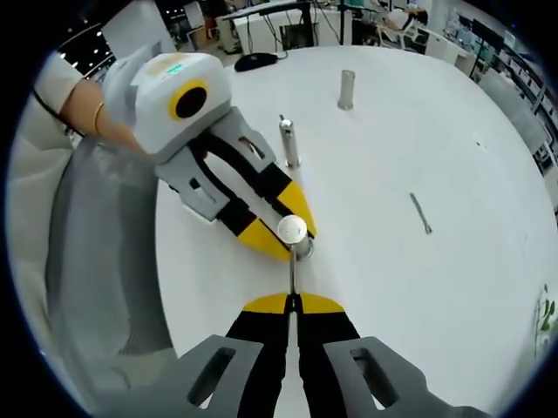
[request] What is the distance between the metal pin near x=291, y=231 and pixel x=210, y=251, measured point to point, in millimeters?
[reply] 114 millimeters
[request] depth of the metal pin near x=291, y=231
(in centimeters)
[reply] 11.6 centimeters
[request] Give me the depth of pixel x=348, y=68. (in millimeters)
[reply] 308 millimeters
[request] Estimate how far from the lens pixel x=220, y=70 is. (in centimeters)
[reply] 7.9 centimeters
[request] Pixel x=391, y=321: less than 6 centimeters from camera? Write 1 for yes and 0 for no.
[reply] 0
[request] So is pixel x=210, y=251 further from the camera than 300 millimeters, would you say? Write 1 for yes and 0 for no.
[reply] 0
